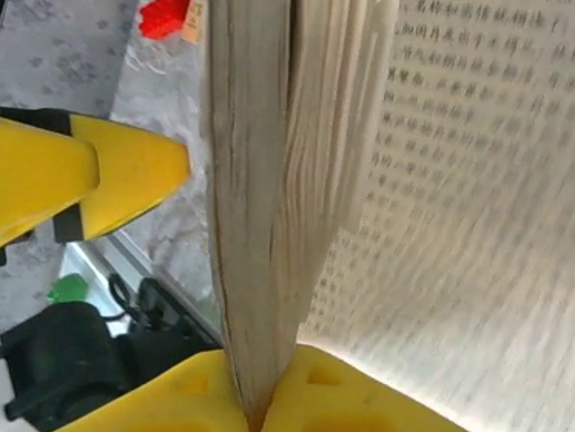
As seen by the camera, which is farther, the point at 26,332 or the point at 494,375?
the point at 26,332

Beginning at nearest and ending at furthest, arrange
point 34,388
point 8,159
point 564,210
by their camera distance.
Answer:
point 8,159
point 564,210
point 34,388

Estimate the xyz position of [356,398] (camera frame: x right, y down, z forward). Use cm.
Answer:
(0.8, 2.3, 7.8)

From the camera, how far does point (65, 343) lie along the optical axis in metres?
0.42

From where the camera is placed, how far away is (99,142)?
262 millimetres

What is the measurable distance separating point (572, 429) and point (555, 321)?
0.05 meters

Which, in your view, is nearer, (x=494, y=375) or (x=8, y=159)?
(x=8, y=159)

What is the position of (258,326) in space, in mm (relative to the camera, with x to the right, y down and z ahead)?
(-4, 14, 81)

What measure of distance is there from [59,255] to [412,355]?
0.54 metres

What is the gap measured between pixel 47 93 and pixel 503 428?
1.851ft

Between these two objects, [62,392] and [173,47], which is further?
[173,47]

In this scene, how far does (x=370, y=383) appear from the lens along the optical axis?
3.24 inches

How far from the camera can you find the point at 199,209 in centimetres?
52.3

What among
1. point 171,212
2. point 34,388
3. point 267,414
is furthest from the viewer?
point 171,212

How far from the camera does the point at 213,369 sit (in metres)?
0.09

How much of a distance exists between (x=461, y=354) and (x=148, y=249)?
1.139 feet

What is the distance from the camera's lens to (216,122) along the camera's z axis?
0.07 meters

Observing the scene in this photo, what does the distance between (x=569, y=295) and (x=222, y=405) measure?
25.0 centimetres

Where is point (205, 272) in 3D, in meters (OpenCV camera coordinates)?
(-0.070, 0.047, 0.514)

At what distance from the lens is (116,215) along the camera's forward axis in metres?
0.26

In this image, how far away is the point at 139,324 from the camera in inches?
22.51

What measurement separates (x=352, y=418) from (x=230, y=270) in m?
0.02

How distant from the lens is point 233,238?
76 millimetres
